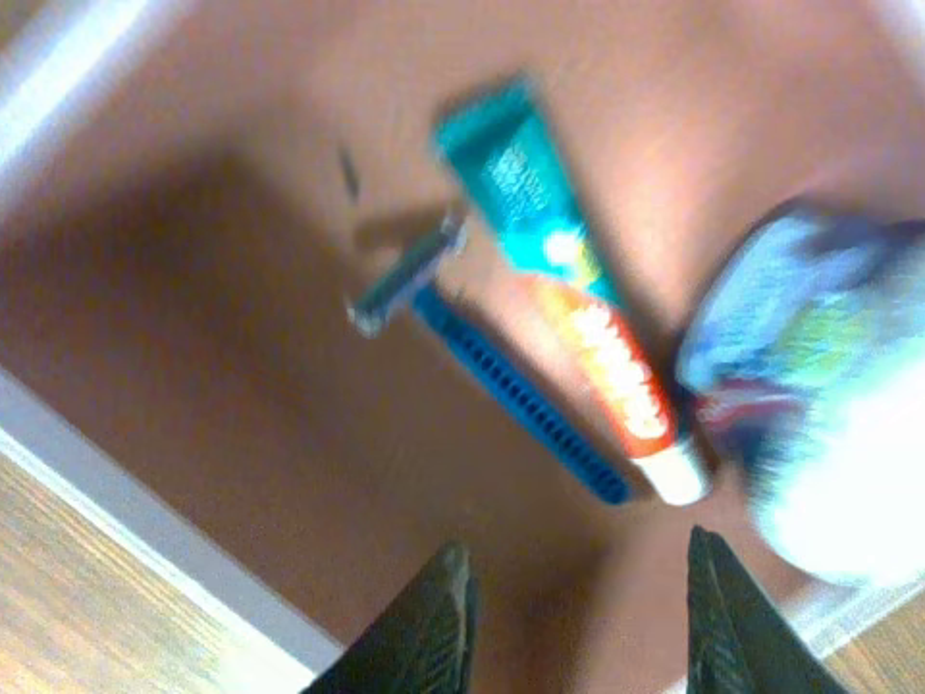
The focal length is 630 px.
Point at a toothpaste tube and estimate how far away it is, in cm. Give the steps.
Position in the image: (492, 137)
Edge pixels: (476, 100), (653, 486)
Apparent size = sqrt((653 - 476)**2 + (486 - 100)**2) = 425 px
Real size ~ 14.2 cm
Distance from the camera = focal length * real size / apparent size = 630 * 14.2 / 425 = 21.0 cm
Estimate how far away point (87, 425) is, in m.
0.139
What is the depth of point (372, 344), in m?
0.217
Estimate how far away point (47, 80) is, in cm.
11.1
